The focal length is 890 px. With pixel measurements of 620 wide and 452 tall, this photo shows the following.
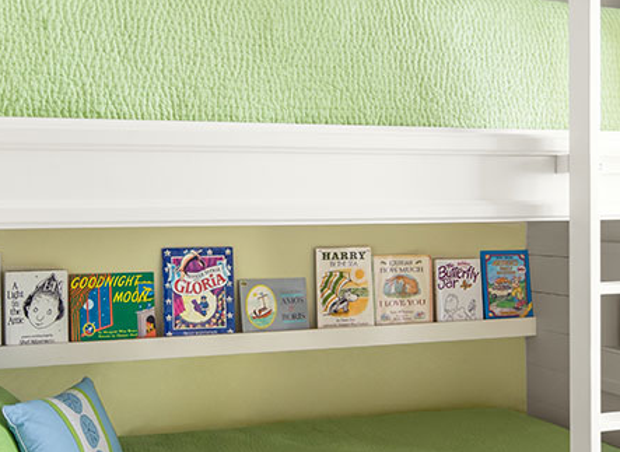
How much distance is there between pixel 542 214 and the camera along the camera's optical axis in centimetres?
175

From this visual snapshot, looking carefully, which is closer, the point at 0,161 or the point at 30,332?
the point at 0,161

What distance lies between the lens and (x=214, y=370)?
2701 millimetres

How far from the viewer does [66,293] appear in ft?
8.20

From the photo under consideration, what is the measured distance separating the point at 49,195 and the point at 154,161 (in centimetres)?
18

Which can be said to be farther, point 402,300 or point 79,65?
point 402,300

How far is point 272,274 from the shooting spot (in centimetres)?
273

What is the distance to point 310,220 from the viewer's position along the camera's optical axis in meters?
1.57

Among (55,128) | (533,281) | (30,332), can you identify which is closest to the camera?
(55,128)

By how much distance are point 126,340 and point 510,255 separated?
1286 mm

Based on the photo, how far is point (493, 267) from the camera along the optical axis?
2.94 meters

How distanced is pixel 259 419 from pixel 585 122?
1.52 meters

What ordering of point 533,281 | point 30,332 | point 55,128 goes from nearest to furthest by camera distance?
point 55,128 → point 30,332 → point 533,281

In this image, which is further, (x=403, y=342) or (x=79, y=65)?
(x=403, y=342)

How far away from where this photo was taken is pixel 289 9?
156cm

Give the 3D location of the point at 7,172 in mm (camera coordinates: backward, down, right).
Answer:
(-1428, -86, -485)

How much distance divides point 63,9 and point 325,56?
46 cm

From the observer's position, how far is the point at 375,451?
2.37 meters

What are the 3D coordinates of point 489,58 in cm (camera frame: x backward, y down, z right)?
(-169, -33, 35)

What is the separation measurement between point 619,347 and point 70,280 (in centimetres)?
159

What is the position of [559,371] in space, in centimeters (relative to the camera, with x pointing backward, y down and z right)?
(-289, 46, 80)

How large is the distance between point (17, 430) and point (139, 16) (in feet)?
2.84

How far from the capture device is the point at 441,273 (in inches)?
113
